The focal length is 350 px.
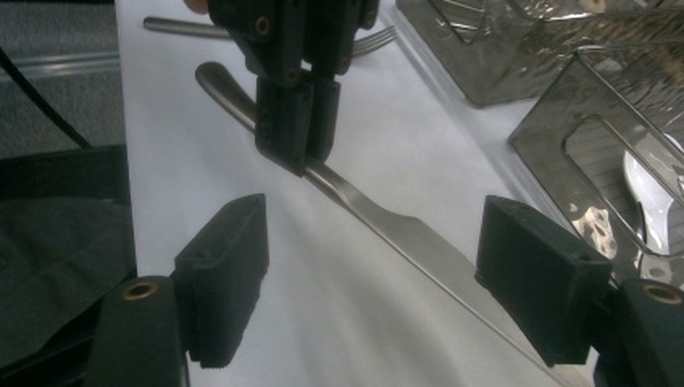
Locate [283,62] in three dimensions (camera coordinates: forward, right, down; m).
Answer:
(0.121, -0.020, -0.046)

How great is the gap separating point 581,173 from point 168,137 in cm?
25.1

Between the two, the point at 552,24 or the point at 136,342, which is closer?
the point at 136,342

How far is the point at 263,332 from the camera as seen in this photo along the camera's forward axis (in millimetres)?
162

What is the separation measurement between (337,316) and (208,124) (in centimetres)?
14.3

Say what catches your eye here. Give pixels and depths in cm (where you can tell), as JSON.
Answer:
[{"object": "knife blade", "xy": [404, 233]}, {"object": "fork", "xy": [367, 42], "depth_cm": 29.6}]

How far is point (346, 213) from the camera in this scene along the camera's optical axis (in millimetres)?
205

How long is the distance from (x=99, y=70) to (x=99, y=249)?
116.3cm

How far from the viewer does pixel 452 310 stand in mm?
183

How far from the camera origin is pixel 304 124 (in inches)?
5.64

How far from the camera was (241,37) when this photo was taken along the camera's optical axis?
11.3 cm

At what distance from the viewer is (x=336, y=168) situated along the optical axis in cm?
22.1

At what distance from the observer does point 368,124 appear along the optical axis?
247 mm

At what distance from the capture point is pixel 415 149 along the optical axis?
24.2 cm

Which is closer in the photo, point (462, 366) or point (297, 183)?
point (462, 366)

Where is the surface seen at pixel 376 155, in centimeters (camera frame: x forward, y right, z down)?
(23.3, 2.3, -2.5)

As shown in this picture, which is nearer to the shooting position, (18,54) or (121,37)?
(121,37)

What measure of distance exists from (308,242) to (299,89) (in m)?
0.09
